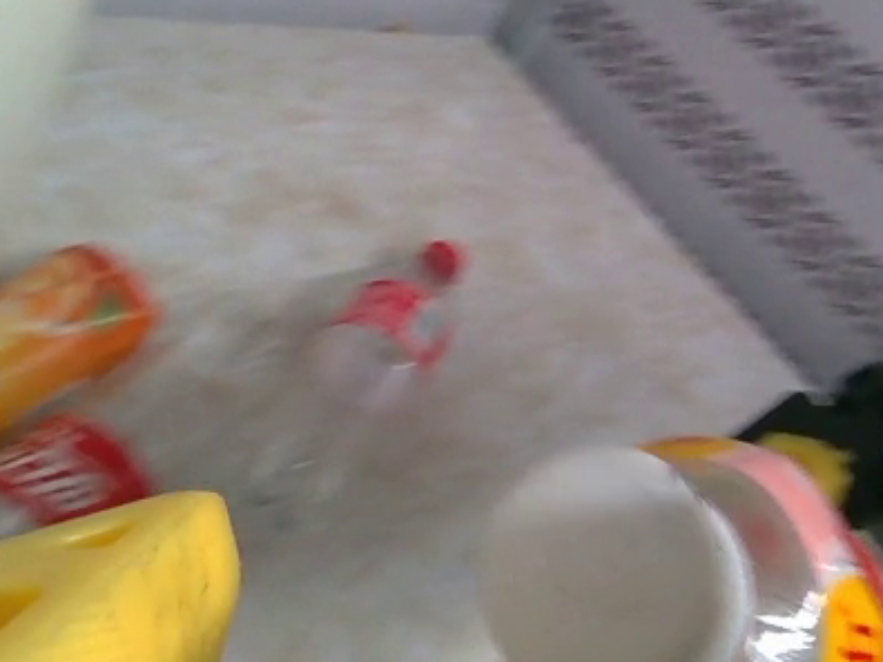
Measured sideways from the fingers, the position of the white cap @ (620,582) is 0.5 cm to the right.
